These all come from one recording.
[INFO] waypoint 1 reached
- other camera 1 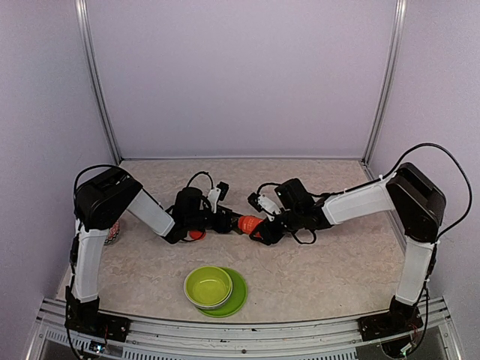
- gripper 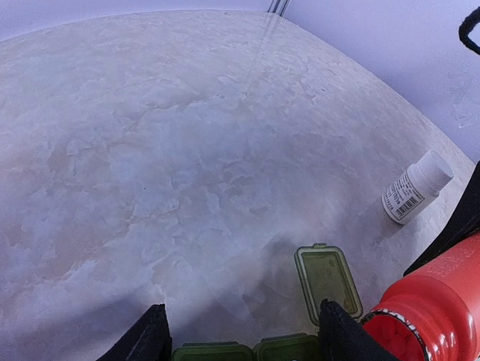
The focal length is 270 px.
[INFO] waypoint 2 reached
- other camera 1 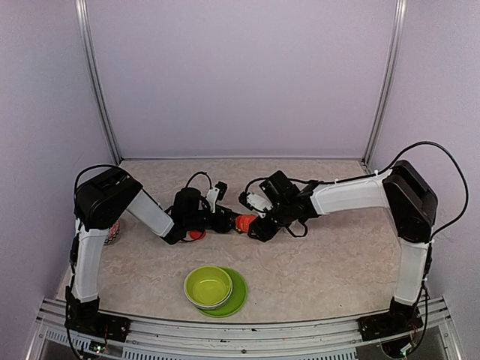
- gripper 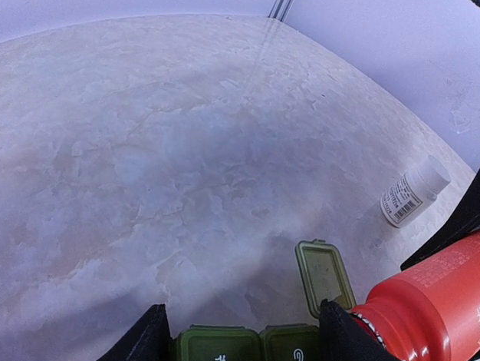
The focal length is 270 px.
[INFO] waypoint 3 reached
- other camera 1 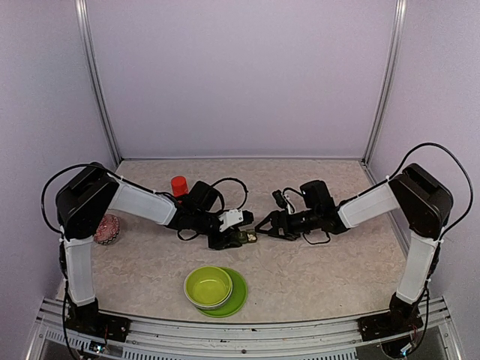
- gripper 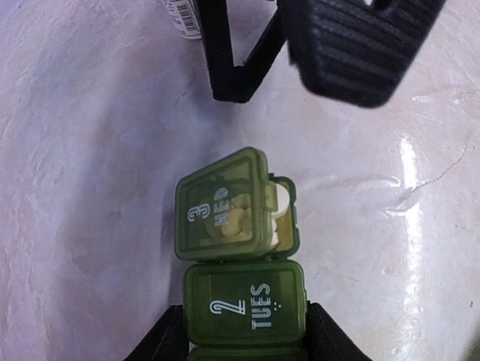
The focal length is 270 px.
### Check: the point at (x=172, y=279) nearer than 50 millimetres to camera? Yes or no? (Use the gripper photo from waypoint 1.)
No

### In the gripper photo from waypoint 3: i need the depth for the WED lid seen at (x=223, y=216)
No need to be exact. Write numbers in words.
Eighty-two millimetres

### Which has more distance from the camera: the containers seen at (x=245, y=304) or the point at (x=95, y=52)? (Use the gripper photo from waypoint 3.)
The point at (x=95, y=52)

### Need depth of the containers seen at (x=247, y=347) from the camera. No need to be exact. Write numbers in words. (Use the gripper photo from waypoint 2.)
Eighty-three millimetres

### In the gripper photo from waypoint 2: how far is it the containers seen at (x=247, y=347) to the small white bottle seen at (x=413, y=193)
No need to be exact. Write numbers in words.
One hundred sixty-six millimetres

